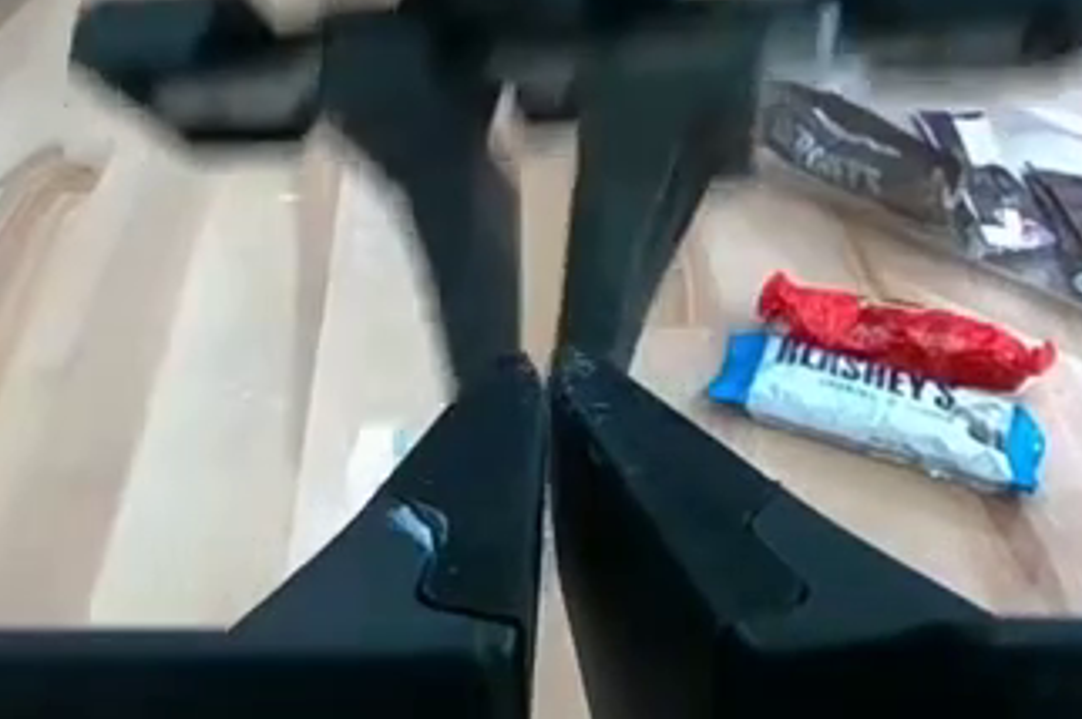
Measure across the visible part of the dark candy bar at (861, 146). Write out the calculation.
Actual size ≈ 3.0 cm
Endpoints: (840, 190), (877, 115)
Apparent size = sqrt((877 - 840)^2 + (190 - 115)^2) = 84 px
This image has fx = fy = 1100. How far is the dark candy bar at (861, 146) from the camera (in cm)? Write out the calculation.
Distance from the camera = focal length * actual size / apparent size = 1100 * 3.0 / 84 = 39.3 cm
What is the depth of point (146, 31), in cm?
21.1
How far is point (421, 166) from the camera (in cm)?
19.7
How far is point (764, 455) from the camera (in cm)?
31.1
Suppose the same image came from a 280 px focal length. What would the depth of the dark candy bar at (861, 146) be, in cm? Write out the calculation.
Distance from the camera = focal length * actual size / apparent size = 280 * 3.0 / 84 = 10.0 cm
